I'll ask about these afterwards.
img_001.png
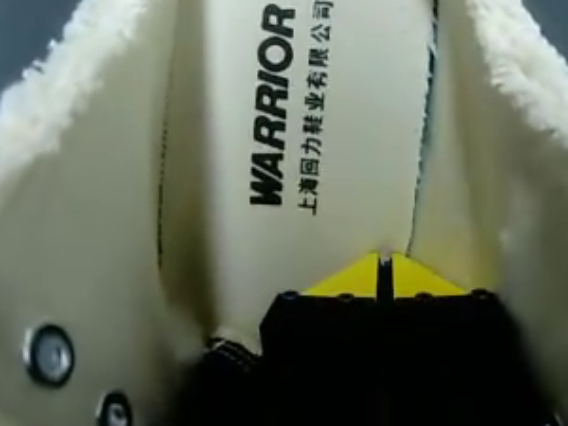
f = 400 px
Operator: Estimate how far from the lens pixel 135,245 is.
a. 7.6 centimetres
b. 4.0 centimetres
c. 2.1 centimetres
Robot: a.
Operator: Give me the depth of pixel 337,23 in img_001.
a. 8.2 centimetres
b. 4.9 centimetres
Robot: a.
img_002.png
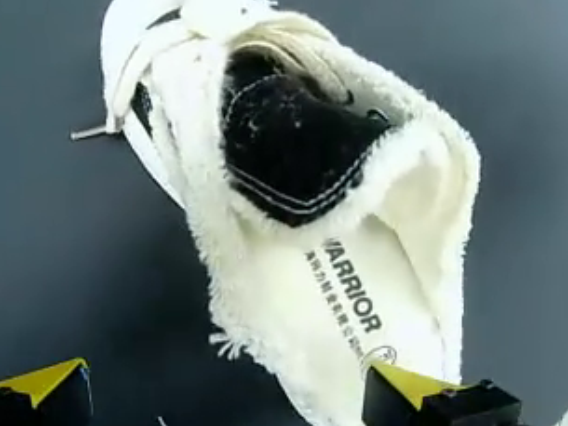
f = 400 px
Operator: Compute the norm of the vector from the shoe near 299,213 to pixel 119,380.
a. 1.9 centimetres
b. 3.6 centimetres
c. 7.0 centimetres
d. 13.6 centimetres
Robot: d.
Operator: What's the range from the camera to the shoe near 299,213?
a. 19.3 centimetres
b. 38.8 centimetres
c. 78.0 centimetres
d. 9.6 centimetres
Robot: d.
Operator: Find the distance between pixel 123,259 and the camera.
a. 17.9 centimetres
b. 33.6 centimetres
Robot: a.
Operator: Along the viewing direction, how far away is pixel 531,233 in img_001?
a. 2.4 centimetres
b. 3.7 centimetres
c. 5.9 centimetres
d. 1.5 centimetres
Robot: c.
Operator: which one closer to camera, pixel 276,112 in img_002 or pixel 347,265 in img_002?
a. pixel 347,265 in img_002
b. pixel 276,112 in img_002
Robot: b.
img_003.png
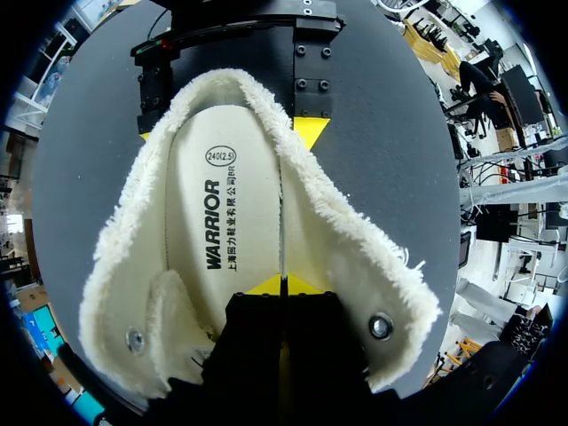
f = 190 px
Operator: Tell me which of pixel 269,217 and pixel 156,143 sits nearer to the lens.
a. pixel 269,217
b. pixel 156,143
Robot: b.
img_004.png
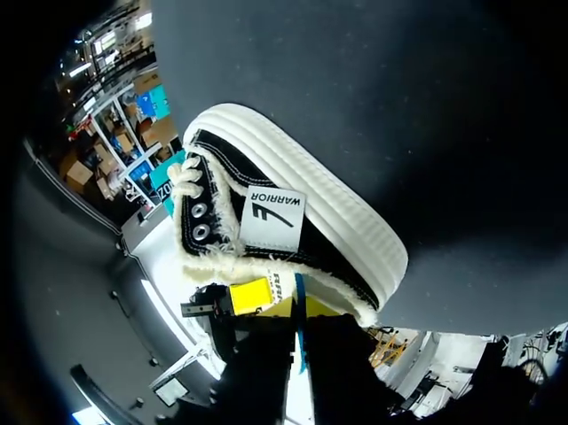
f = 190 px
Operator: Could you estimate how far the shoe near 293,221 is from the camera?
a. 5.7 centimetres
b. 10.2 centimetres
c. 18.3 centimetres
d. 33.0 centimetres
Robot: b.
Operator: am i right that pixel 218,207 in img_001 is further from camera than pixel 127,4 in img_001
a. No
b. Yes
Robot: b.
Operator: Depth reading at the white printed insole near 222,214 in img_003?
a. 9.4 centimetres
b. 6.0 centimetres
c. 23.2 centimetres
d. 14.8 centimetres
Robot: a.
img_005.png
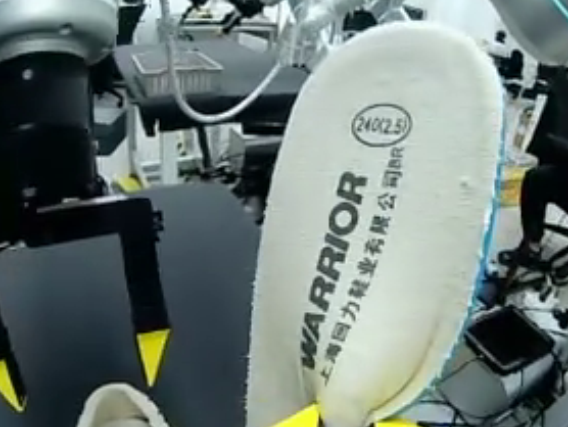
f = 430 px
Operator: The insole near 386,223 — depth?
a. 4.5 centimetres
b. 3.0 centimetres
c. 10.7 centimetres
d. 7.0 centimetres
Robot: c.
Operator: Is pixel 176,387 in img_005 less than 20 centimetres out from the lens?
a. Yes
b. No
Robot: b.
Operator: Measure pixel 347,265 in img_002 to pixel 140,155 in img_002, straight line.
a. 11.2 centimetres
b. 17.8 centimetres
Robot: a.
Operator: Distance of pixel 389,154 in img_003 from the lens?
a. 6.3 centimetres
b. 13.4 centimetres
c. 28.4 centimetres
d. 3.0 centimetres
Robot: b.
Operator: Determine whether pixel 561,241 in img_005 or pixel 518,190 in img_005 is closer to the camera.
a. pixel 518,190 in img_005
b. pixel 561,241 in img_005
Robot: b.
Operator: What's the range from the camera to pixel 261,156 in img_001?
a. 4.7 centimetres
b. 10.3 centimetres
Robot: b.
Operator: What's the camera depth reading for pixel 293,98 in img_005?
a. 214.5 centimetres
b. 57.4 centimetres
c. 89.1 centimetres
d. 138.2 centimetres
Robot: d.
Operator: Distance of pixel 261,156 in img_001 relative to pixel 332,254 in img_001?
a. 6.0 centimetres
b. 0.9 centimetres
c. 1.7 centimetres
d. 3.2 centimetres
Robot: d.
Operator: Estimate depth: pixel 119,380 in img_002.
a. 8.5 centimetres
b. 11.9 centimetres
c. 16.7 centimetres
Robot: c.
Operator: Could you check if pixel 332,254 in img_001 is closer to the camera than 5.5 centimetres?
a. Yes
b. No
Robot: b.
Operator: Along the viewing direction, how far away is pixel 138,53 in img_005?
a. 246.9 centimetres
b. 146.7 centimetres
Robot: b.
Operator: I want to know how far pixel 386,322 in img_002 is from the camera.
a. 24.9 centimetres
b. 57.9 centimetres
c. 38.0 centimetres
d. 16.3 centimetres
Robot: d.
